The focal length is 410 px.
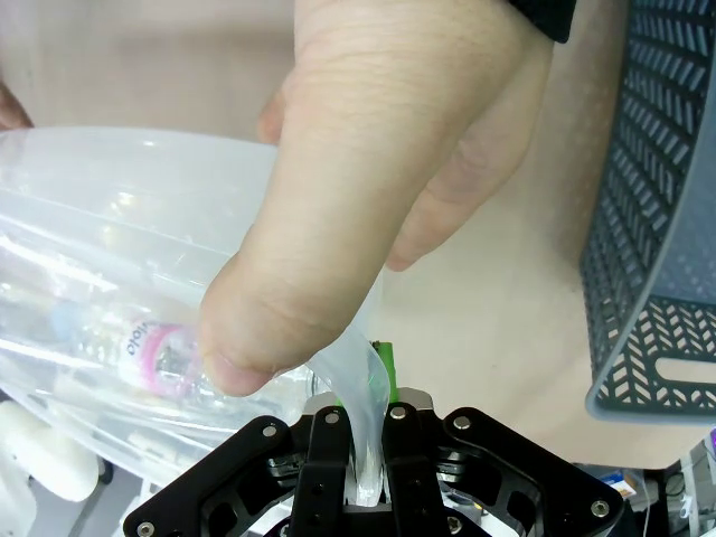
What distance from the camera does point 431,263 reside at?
324mm

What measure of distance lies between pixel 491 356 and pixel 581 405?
0.446ft

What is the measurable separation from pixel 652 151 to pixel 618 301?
0.082m

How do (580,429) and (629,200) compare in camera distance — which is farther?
(580,429)

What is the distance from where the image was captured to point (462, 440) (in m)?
0.099

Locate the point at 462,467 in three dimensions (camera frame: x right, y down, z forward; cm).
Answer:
(2.8, 5.2, 10.0)

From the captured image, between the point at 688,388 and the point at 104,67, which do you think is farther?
the point at 104,67

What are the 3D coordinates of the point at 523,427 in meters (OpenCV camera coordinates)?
(0.194, 0.179, 0.433)

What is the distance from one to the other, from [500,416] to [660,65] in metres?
0.390

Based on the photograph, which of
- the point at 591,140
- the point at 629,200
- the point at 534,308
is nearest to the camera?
the point at 629,200

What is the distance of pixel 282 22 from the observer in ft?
0.760

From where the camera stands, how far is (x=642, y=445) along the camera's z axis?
0.409m

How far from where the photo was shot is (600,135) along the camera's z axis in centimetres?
22.5

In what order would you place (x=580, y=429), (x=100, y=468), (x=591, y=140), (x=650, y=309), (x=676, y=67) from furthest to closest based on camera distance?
(x=100, y=468)
(x=580, y=429)
(x=650, y=309)
(x=591, y=140)
(x=676, y=67)

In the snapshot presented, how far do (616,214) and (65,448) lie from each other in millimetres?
803

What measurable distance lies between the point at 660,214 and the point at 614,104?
10.9cm

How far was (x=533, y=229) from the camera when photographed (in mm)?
282

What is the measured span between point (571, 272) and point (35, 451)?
824 mm

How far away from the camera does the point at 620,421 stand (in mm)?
201

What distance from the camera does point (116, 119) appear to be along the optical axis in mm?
308

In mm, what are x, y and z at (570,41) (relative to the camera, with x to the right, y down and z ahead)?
(128, -143, 194)

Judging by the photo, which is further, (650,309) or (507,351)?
(507,351)

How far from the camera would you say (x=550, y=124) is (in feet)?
0.759
